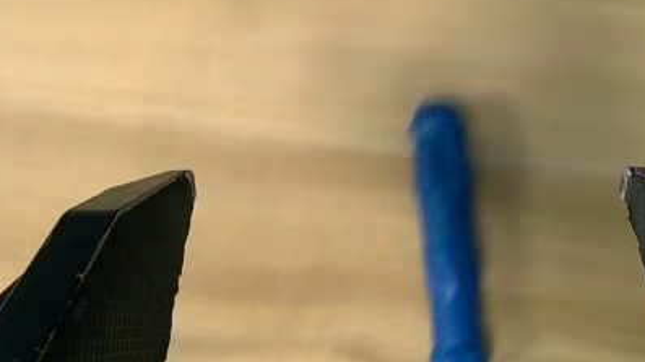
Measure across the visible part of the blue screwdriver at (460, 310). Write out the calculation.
Physical size: about 1.4 cm
Opposite edges: (432, 313), (478, 309)
Apparent size = sqrt((478 - 432)^2 + (313 - 309)^2) = 46 px
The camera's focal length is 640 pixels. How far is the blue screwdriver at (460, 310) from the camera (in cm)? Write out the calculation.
Distance from the camera = focal length * physical size / apparent size = 640 * 1.4 / 46 = 19.5 cm
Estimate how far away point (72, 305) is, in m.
0.06
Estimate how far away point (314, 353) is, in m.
0.19
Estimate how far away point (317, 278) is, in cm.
19.9
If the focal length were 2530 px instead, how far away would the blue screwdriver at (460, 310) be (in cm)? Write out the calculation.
Distance from the camera = focal length * physical size / apparent size = 2530 * 1.4 / 46 = 77.0 cm
